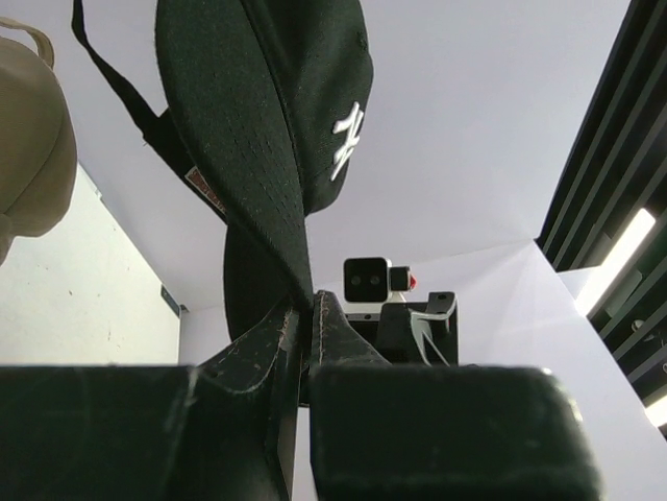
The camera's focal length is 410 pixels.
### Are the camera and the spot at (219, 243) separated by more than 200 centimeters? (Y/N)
N

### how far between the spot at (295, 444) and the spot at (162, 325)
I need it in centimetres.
87.5 centimeters

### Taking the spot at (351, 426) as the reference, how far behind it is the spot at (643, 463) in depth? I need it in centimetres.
71.3 centimeters

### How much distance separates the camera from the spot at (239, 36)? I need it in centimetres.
12.8 centimeters

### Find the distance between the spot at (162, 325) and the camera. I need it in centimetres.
90.1 centimeters

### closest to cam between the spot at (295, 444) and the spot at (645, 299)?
the spot at (295, 444)

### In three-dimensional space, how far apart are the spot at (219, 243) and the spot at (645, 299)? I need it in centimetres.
246.0 centimeters

